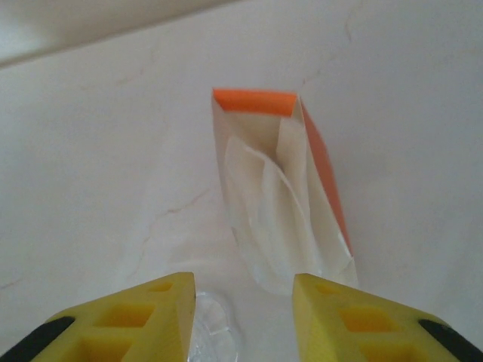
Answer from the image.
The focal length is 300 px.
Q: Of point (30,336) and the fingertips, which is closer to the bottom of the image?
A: point (30,336)
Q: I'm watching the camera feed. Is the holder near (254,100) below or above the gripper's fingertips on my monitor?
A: above
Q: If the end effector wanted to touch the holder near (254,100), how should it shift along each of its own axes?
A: right by 0.6 centimeters; up by 3.7 centimeters; forward by 10.2 centimeters
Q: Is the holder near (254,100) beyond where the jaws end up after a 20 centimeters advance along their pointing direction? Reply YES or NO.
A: NO
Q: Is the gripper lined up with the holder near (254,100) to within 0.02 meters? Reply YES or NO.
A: NO
